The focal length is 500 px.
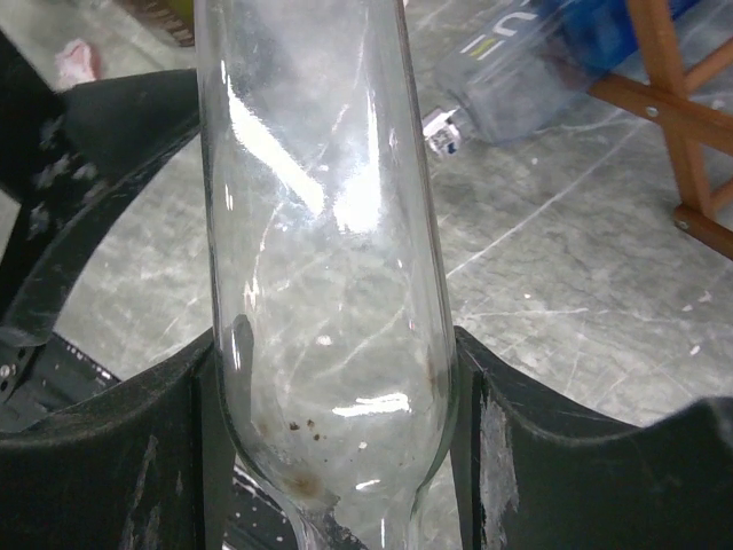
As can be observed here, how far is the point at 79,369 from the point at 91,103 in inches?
13.92

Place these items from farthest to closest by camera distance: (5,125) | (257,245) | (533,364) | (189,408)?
(533,364), (5,125), (257,245), (189,408)

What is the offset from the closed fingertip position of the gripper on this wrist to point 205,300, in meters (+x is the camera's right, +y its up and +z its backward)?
(-0.138, -0.005, -0.291)

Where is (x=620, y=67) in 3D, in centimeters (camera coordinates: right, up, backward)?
(16.7, 13.7, -32.4)

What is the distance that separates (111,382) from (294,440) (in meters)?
0.412

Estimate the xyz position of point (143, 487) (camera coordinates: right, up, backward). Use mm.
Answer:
(-33, -31, -73)

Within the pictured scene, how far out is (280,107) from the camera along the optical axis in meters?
0.116

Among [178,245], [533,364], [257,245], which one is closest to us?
[257,245]

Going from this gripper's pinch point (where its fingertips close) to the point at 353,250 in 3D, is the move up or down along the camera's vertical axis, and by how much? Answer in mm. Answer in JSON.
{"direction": "up", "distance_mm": 24}

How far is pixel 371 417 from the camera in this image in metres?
0.110

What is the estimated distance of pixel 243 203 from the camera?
0.373 ft

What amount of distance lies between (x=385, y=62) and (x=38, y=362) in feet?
1.591

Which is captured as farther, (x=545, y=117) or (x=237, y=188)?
(x=545, y=117)

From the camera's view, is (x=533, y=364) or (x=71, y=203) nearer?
(x=71, y=203)

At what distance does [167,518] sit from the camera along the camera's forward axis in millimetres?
82

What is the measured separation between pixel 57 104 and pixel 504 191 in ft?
1.028

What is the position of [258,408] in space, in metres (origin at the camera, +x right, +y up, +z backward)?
(-0.024, -0.029, -0.110)

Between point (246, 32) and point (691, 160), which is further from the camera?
point (691, 160)

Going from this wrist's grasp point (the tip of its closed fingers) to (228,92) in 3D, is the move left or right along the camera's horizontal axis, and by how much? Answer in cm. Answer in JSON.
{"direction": "left", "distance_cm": 2.8}

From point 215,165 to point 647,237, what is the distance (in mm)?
365

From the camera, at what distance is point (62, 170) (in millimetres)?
173

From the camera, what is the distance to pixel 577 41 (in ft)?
0.995

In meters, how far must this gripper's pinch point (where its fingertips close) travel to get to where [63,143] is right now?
0.126

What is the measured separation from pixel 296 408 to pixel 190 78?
13.4cm

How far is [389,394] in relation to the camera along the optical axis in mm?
111

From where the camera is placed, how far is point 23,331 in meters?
0.159

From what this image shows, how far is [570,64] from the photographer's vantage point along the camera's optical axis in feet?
1.016
